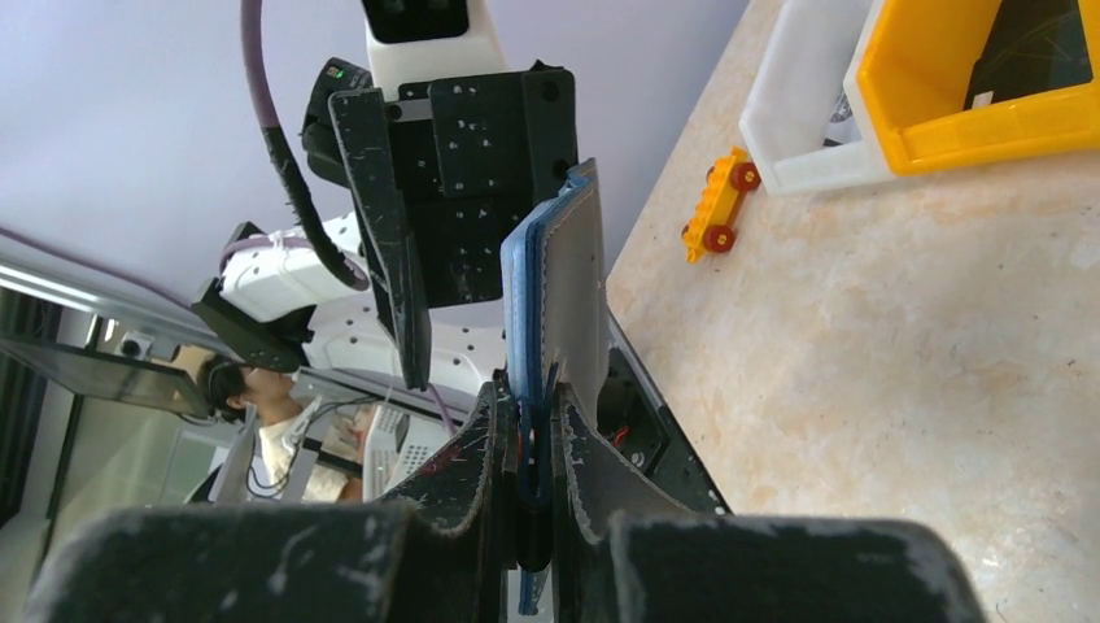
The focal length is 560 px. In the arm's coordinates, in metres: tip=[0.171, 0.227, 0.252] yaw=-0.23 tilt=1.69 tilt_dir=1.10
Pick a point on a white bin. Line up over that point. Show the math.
White bin: pixel (823, 26)
Where the gripper would land: (1097, 612)
Offset right in the picture ≈ 0.142 m (measured in the arm's xy plane; from this camera angle, the point appears left of the landing spot)
Offset up in the picture ≈ 0.378 m
Picture right, in the arm's axes = (cos(yaw), sin(yaw)) = (cos(-0.23), sin(-0.23)) = (0.974, -0.228)
Picture up, in the arm's axes = (-sin(yaw), cos(yaw)) = (0.228, 0.974)
Move = offset right * picture right + offset up * picture up = 0.142 * (0.974, -0.228) + 0.378 * (0.228, 0.974) = (0.224, 0.336) m
New position = tip + move = (0.171, 0.227) + (0.224, 0.336) = (0.395, 0.563) m
Distance to move = sqrt(0.224^2 + 0.336^2) = 0.404 m
Lined up before the move (within 0.02 m)? 0.404 >= 0.02, so no
